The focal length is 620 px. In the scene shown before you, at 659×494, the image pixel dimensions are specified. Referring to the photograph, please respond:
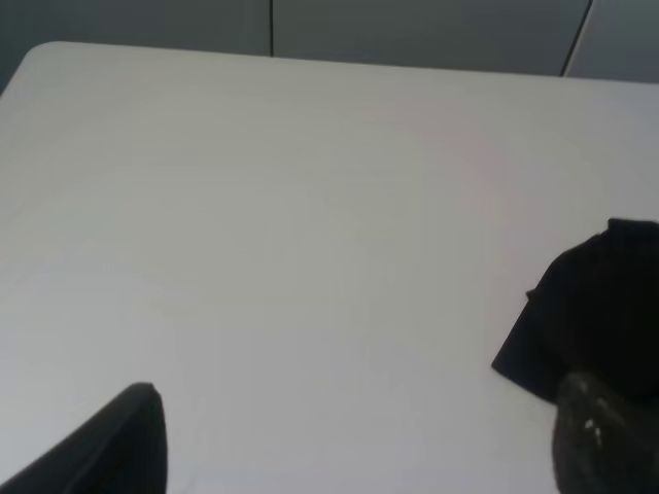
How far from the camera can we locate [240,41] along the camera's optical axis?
0.725 meters

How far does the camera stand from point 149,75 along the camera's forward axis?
0.595 metres

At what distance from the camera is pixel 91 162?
51.0 centimetres

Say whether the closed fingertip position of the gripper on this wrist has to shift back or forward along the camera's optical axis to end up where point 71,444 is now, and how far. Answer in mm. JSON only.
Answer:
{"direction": "back", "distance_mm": 28}

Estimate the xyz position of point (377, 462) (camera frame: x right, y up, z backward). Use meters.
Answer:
(0.024, -0.122, -0.360)

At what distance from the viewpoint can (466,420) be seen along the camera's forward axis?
0.380 meters

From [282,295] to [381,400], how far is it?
101 mm

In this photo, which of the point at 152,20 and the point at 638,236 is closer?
the point at 638,236

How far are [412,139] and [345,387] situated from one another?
0.846 feet

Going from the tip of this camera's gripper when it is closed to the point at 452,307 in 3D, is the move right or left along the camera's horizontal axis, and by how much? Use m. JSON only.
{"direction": "right", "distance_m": 0.079}

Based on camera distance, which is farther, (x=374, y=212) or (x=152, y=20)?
(x=152, y=20)

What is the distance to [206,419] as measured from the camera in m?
0.370

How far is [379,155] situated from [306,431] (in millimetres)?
260

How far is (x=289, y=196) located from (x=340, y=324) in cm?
12.9

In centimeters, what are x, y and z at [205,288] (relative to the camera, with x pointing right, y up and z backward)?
(-9.0, -2.6, -43.4)

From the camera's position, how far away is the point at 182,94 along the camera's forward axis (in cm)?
58.0

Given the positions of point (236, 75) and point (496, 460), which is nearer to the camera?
point (496, 460)

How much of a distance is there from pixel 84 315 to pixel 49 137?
192 millimetres

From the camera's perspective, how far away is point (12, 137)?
520mm

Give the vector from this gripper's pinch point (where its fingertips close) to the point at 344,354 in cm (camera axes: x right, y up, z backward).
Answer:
(0.3, -3.7, -28.3)

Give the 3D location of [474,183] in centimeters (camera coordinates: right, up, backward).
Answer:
(11.7, 5.7, -52.6)

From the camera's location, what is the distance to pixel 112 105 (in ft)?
1.838

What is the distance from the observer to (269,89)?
1.946 feet

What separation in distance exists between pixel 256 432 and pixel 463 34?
0.532 meters

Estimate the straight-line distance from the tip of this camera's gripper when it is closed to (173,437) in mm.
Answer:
267
